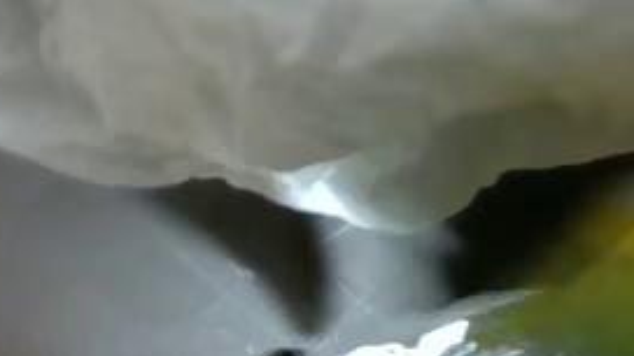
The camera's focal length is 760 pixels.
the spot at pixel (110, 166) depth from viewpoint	7.8 cm.
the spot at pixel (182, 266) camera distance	10.5 cm.
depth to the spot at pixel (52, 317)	11.2 cm.
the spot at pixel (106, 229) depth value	10.3 cm.
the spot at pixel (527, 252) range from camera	9.7 cm.
